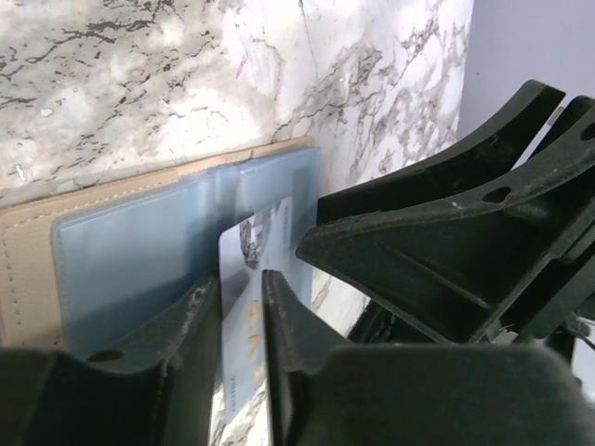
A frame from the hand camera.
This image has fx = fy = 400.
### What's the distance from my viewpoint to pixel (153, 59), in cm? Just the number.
12

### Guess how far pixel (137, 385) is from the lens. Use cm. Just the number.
4

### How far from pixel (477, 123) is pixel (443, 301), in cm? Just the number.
48

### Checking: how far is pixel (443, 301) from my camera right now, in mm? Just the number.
172

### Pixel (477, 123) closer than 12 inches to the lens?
no

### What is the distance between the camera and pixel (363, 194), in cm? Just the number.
20

